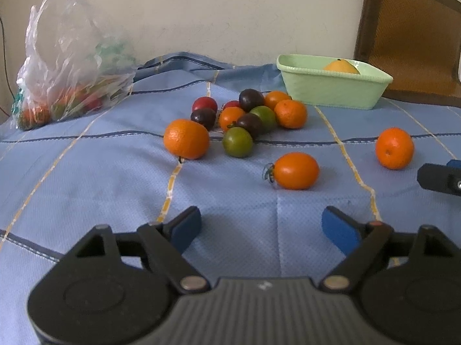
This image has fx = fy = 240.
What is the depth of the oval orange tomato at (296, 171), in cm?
18.0
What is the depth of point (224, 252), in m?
0.135
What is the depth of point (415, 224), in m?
0.151
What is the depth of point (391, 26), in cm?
42.5
